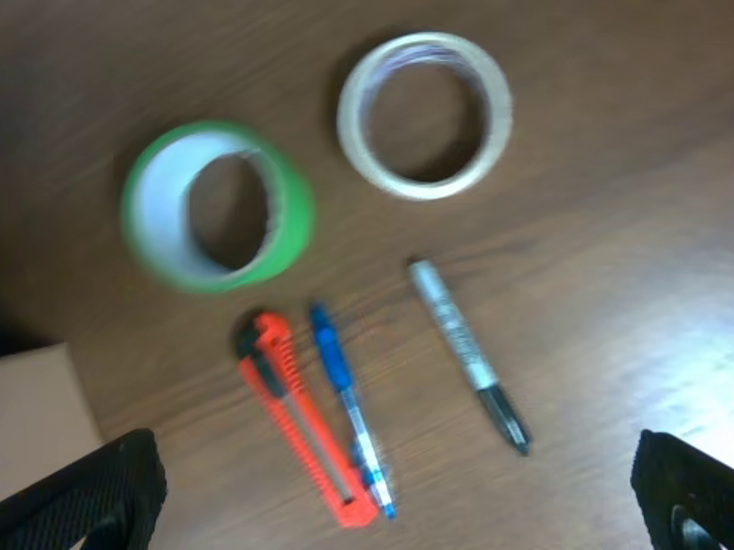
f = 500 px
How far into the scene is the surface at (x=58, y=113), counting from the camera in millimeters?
333 millimeters.

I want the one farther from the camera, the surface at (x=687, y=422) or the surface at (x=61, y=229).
The surface at (x=61, y=229).

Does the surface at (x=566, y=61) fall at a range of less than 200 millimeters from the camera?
Nope.

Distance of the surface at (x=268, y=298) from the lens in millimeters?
321 millimeters.

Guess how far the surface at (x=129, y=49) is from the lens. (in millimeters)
324 millimeters.

